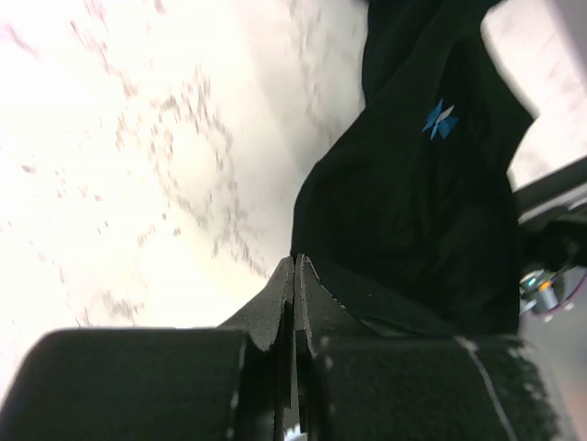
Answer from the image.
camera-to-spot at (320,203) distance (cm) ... 45
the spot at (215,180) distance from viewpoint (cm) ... 47
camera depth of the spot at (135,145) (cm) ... 46
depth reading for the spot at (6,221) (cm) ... 43
